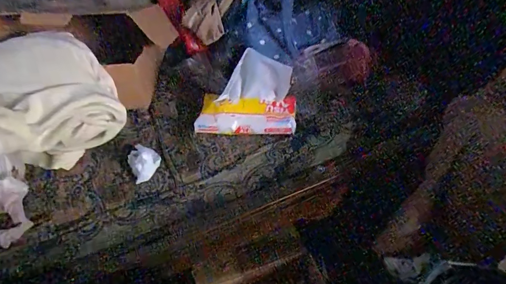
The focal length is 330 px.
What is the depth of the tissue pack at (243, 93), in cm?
57.2
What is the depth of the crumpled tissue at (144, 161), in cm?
53.2
